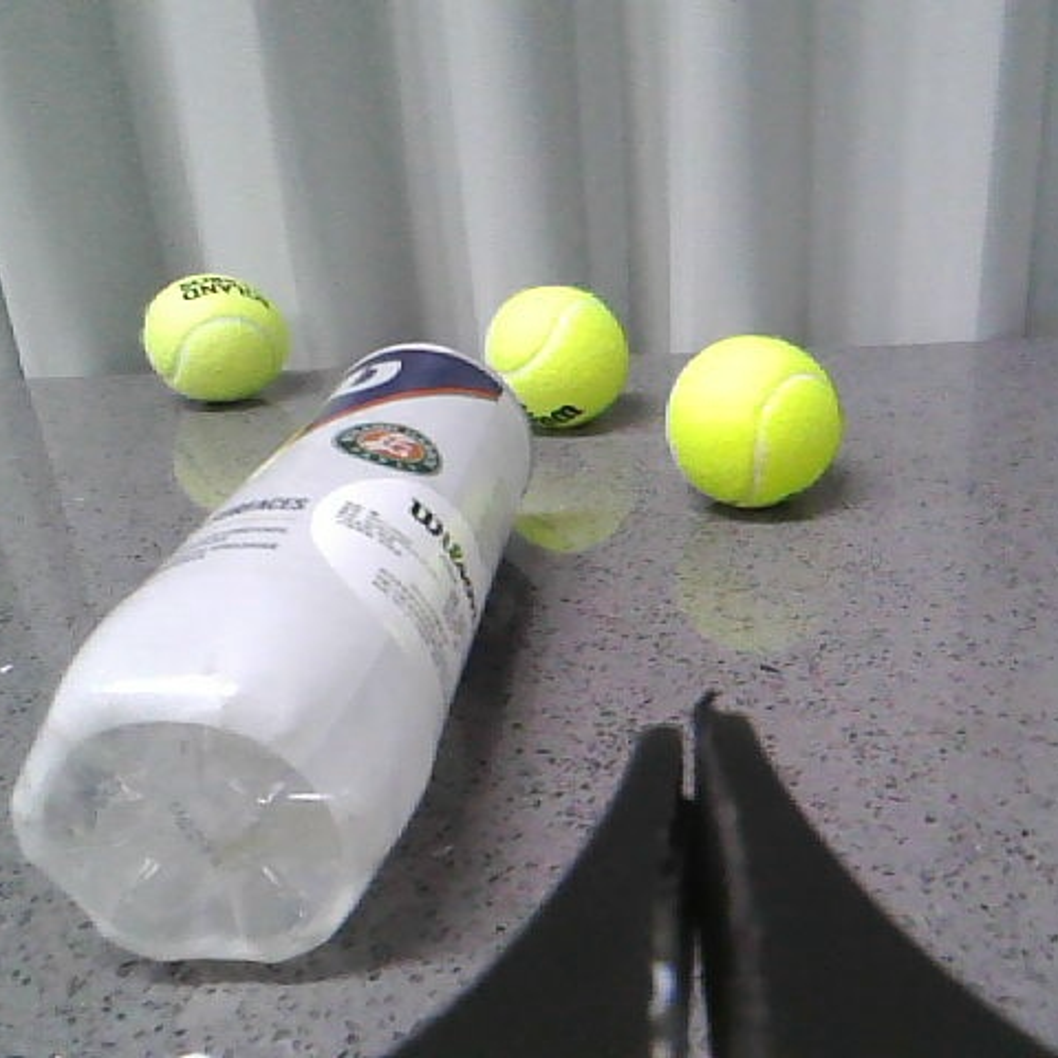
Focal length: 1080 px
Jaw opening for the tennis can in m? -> 0.068 meters.
